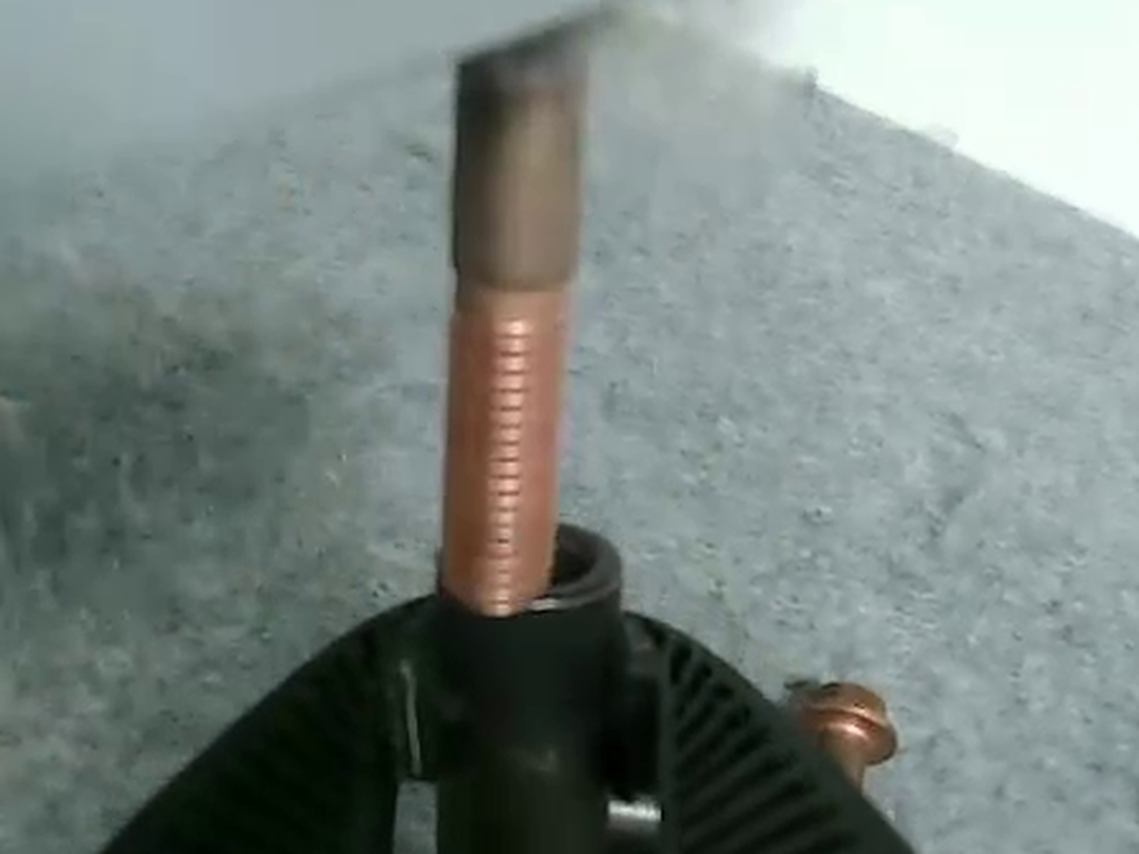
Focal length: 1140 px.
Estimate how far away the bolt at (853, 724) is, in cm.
21.7
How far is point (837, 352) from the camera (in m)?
0.337
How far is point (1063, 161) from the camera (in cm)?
43.2
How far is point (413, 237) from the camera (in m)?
0.341
